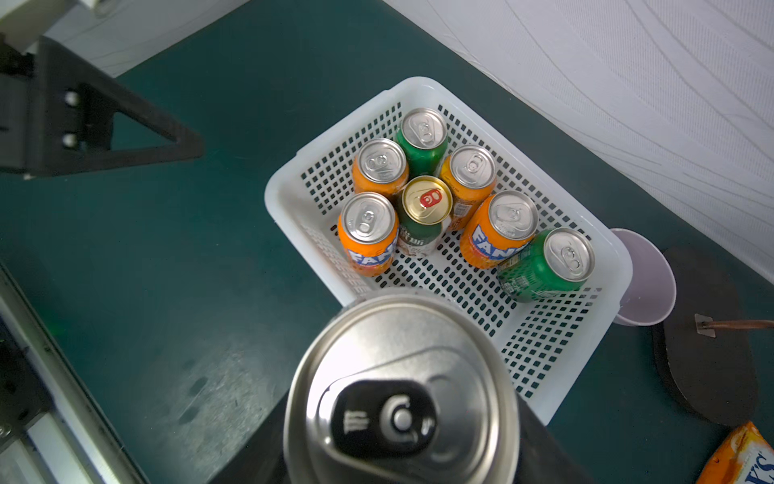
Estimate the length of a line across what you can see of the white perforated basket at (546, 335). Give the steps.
Real size: about 35.5 cm
Opposite edges: (322, 134), (587, 361)
Size in pixels = sqrt((587 - 322)^2 + (361 - 134)^2) = 349 px
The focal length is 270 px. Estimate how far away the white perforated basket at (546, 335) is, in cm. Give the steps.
Distance = focal length * real size / size in pixels = 270 * 35.5 / 349 = 27.5 cm
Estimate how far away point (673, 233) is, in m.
0.445
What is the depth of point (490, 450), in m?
0.061
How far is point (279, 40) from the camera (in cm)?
53.1
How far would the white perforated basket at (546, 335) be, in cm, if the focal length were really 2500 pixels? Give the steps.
Distance = focal length * real size / size in pixels = 2500 * 35.5 / 349 = 254.3 cm
